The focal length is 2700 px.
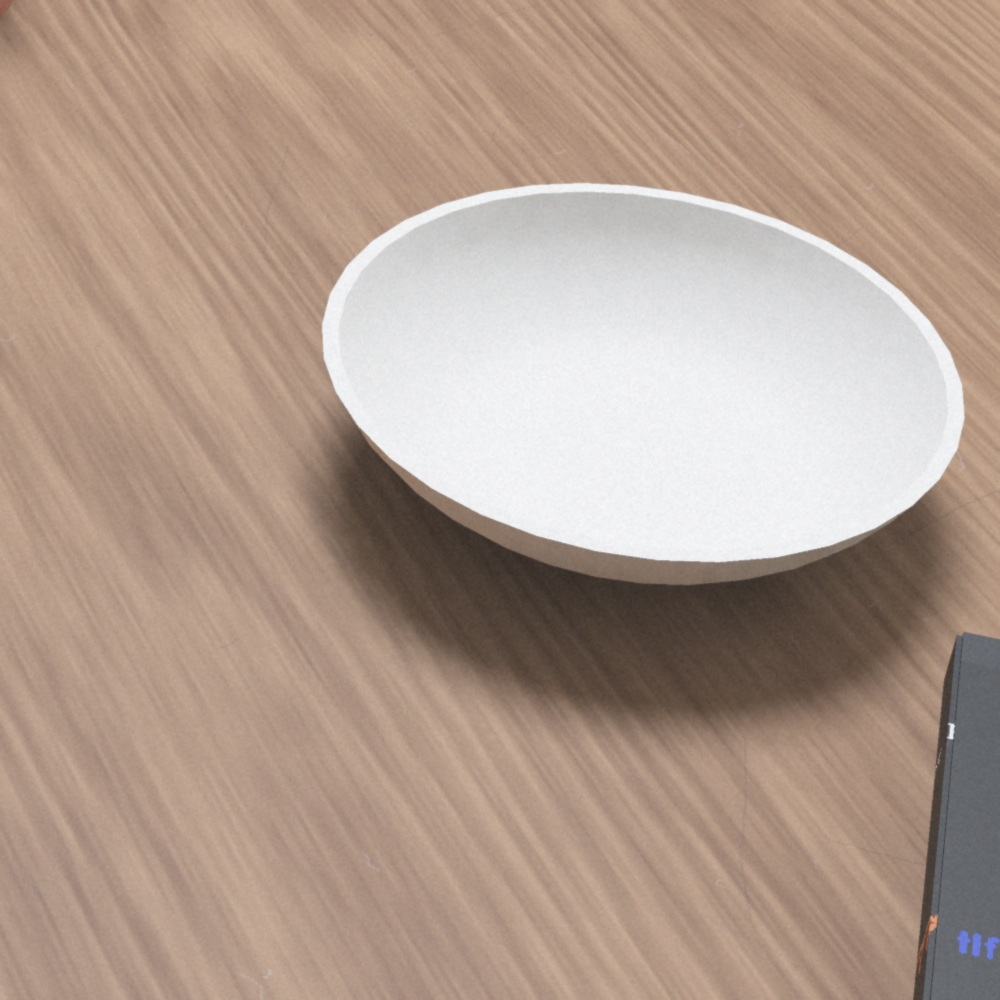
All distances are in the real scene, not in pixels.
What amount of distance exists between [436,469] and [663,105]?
6.54 inches

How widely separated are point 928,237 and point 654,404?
0.336 feet

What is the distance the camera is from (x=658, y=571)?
461 millimetres

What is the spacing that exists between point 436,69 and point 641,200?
4.09 inches

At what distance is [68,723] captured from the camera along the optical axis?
1.466 feet

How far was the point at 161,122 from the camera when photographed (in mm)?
601

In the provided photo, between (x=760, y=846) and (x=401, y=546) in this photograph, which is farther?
(x=401, y=546)

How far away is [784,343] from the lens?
1.770ft

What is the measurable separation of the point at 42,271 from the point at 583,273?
0.362 ft

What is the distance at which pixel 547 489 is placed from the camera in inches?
19.86

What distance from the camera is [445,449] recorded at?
50.8cm

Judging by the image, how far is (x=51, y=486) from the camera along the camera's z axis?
19.50 inches

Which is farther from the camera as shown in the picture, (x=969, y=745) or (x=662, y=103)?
(x=662, y=103)

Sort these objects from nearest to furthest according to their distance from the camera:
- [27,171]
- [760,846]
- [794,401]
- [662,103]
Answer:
[760,846], [794,401], [27,171], [662,103]

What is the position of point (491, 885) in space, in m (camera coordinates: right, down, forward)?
(-0.001, 0.061, 0.428)

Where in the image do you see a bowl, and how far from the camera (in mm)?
(641,381), 535 mm

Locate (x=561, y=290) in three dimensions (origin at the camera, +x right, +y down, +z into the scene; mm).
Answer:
(12, -42, 545)

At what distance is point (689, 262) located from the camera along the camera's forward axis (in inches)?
21.59
